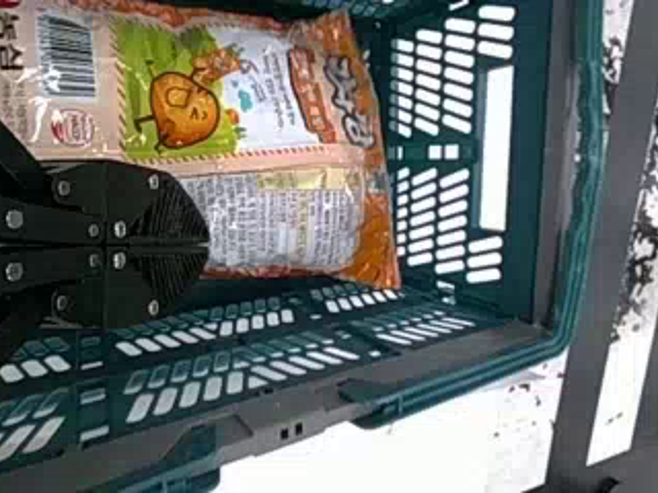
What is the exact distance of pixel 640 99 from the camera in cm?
179.4

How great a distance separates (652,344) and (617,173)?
3.332 feet

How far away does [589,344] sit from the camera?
1.916 metres

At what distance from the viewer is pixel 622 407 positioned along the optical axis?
215.9 centimetres

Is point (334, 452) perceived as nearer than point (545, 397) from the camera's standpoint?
Yes

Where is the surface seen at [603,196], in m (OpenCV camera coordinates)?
(1.137, -0.209, 1.787)

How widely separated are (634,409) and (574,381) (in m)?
0.649

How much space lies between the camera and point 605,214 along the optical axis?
1.811 meters

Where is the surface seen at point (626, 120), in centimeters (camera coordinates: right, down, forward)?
(122.5, -52.3, 177.0)

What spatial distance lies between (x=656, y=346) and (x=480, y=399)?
2.413 metres

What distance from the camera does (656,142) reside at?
1.914 metres

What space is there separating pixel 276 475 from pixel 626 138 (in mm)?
2034

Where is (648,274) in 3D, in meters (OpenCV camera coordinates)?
(1.541, 0.134, 2.068)

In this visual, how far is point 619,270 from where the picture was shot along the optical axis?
193.3 centimetres

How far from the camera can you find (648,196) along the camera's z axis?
1949 mm

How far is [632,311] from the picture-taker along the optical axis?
6.741 ft

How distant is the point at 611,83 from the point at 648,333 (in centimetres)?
129.1

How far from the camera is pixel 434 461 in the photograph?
0.419m

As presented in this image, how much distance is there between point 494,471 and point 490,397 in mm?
1567
